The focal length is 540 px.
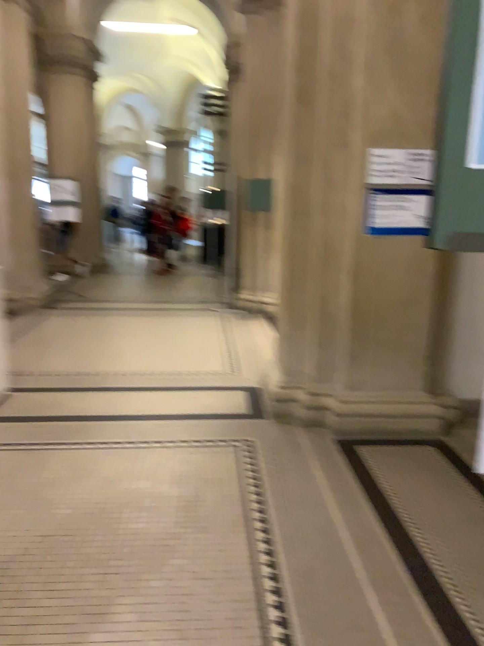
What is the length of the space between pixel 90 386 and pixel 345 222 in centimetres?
240

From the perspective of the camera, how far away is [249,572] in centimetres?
219

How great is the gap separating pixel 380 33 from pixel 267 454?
2.57 m

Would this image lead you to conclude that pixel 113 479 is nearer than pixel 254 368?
Yes

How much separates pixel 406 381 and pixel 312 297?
0.84 metres

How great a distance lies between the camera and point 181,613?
1.97 meters

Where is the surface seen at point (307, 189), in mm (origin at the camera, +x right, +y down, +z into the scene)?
(427, -872, 3555)

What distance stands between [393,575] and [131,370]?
3.02m

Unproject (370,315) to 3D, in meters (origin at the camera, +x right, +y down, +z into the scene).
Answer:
(0.83, -0.04, 3.49)

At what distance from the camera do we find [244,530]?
2465 mm

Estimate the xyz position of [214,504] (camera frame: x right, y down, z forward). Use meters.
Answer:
(-0.14, 0.91, 2.66)

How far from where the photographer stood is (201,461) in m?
3.11

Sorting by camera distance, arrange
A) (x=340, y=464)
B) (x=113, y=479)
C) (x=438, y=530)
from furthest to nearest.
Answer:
(x=340, y=464) > (x=113, y=479) > (x=438, y=530)

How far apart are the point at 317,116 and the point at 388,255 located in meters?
1.00

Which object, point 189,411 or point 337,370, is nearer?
point 337,370

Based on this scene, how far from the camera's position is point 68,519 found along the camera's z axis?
99.3 inches

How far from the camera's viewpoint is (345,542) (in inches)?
94.4

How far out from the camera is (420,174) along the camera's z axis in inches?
129

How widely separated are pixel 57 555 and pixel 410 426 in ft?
7.54

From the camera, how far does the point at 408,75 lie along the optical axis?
3191 mm

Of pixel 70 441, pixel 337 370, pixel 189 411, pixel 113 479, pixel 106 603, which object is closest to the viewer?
pixel 106 603

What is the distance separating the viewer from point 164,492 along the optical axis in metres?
2.78

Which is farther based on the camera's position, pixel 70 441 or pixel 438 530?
pixel 70 441
